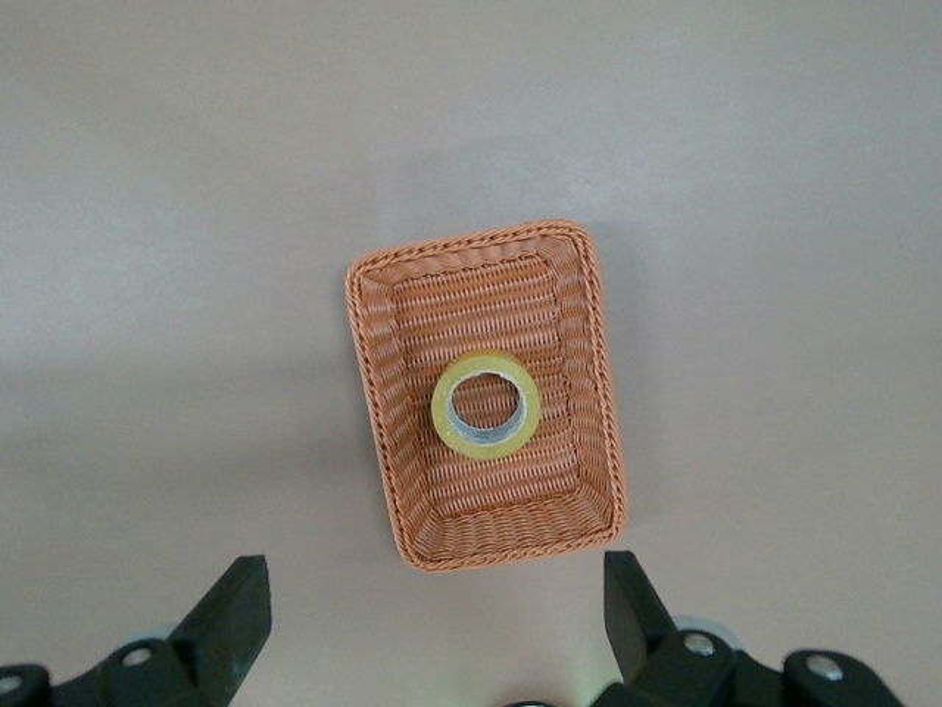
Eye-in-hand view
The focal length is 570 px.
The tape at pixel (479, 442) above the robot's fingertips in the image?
yes
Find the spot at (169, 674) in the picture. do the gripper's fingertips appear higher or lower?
higher
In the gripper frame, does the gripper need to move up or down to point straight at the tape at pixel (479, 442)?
down
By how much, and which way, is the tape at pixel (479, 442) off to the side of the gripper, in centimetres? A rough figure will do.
2 cm right
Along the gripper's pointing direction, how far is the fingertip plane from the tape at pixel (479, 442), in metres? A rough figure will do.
approx. 0.42 m
